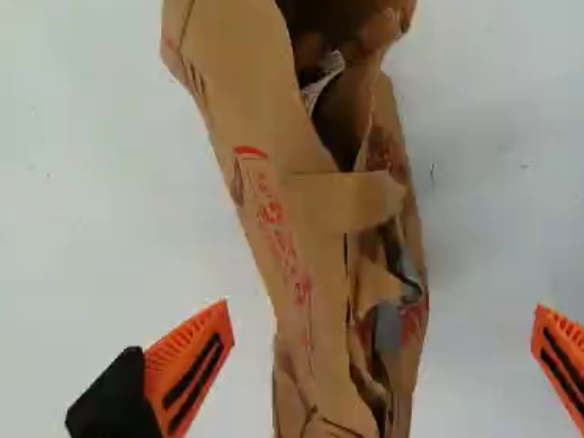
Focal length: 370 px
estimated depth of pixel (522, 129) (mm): 364
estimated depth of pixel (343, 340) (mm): 140
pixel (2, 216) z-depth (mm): 516
